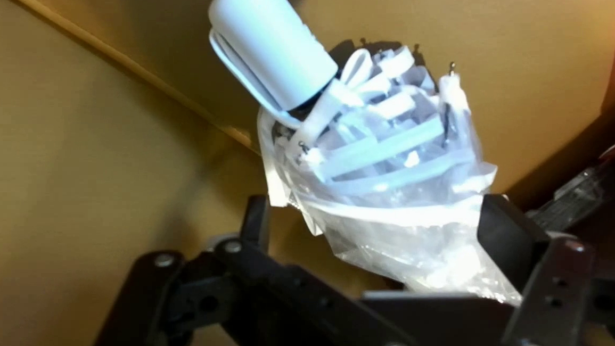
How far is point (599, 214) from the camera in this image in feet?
0.733

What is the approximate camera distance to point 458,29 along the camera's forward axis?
19.5 cm

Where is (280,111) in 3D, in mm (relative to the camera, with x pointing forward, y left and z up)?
(179, 13, 28)

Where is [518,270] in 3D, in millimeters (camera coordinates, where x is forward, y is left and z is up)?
(134, -72, -33)

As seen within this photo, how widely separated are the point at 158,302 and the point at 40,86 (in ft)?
0.692

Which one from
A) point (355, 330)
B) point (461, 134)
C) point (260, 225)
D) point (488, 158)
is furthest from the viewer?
point (488, 158)

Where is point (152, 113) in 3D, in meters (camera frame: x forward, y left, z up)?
(0.243, 0.097, 0.037)

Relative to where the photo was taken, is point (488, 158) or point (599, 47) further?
point (488, 158)

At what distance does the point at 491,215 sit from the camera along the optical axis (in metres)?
0.152

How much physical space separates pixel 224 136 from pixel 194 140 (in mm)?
20

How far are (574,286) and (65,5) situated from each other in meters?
0.279

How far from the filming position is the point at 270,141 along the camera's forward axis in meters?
0.188

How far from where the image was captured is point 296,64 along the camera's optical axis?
0.168m

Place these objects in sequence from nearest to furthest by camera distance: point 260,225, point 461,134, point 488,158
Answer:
point 260,225 → point 461,134 → point 488,158

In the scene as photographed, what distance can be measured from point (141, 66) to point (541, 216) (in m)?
0.258

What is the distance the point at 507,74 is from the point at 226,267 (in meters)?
0.175

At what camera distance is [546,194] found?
0.237 m

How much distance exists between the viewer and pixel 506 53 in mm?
197

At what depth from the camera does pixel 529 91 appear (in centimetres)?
20.5

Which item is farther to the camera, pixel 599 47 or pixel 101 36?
pixel 101 36

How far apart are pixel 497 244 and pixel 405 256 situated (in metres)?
0.046

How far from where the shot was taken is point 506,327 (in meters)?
0.080

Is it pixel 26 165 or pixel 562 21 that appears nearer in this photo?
pixel 562 21
